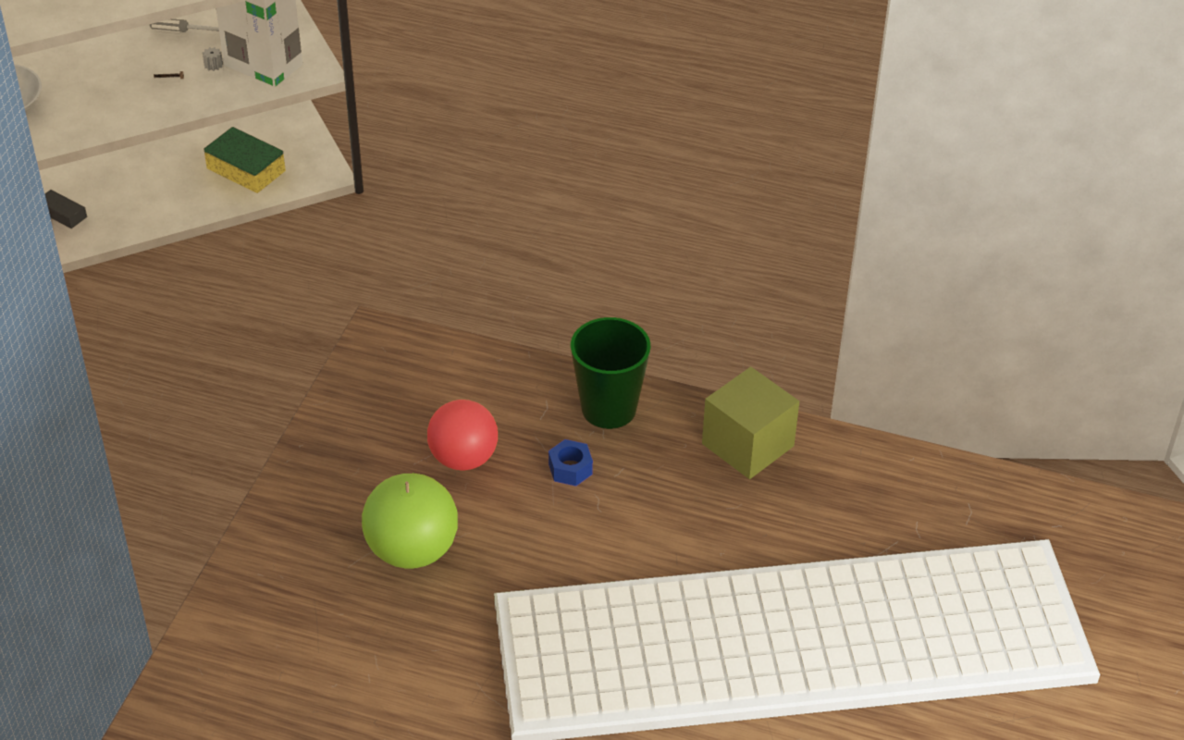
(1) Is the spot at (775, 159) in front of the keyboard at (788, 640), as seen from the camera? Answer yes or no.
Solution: No.
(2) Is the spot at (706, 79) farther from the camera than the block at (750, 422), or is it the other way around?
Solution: The spot at (706, 79).
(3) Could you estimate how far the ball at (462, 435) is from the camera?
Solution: 1.61 meters.
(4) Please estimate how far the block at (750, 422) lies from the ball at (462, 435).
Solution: 0.23 meters.
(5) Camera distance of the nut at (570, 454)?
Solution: 1.65 meters.
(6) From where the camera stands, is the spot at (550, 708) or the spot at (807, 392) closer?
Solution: The spot at (550, 708).
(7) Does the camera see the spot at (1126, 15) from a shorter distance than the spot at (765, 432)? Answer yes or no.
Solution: No.
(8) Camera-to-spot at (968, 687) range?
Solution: 1.49 meters.
